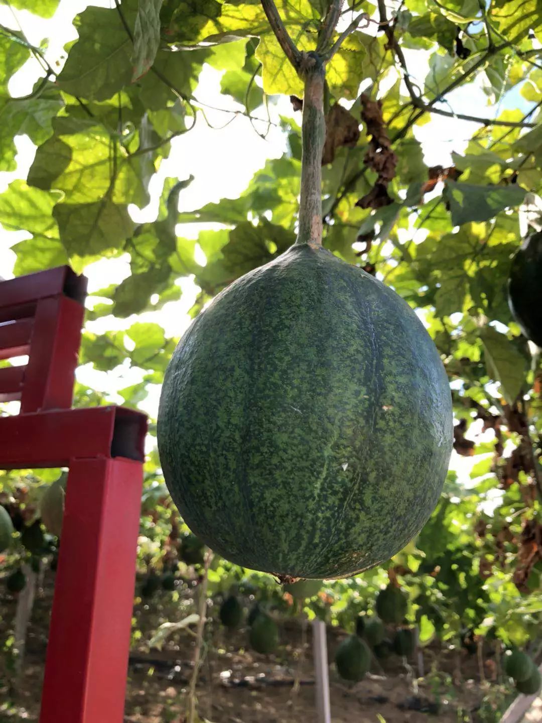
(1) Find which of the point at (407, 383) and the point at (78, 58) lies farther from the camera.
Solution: The point at (78, 58)
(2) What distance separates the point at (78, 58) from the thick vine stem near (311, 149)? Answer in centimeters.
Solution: 18.9 cm
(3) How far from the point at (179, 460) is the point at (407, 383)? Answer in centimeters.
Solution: 7.8 cm
